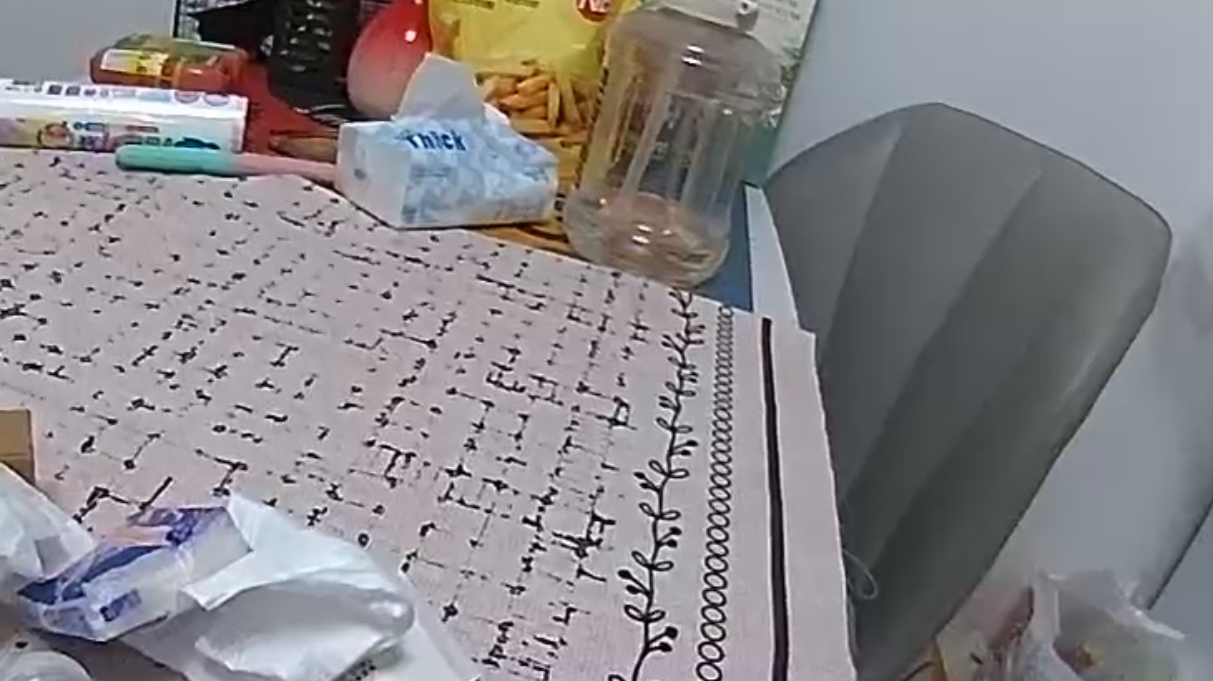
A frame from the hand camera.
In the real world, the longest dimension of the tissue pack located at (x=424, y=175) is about 15.5 cm.
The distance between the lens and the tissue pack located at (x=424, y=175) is 64.9 cm.
